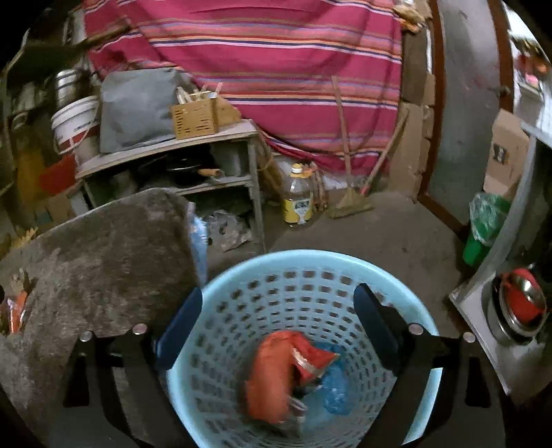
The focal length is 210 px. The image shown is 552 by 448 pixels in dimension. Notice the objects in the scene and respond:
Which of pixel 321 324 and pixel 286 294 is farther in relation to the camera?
pixel 321 324

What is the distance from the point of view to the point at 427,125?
3.323ft

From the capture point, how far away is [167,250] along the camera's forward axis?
0.919 ft

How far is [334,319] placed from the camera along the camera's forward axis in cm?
27.7

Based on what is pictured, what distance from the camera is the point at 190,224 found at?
444 mm

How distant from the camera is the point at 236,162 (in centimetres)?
74.6

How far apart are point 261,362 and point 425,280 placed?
888 mm

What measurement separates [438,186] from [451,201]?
0.143 metres

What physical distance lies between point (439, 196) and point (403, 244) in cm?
53.4

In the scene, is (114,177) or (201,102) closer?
(201,102)

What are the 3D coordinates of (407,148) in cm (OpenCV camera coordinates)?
(90.7, -54.4, 120.2)

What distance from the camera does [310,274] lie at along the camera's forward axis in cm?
25.0

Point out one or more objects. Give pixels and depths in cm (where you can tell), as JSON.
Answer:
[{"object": "grey table", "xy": [104, 248], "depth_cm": 26.6}, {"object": "green bag", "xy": [486, 221]}, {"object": "bottle", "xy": [298, 200], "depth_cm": 100.7}, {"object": "light blue basket", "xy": [304, 262], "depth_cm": 24.2}, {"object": "red pot", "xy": [521, 300]}, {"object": "orange bag", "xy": [273, 376]}]

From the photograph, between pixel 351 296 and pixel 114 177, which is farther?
pixel 114 177

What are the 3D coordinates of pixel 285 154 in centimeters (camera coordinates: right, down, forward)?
(4.9, -40.0, 113.8)

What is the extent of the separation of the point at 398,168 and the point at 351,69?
0.763 metres

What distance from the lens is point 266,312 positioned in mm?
271

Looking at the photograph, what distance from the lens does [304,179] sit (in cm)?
99.6
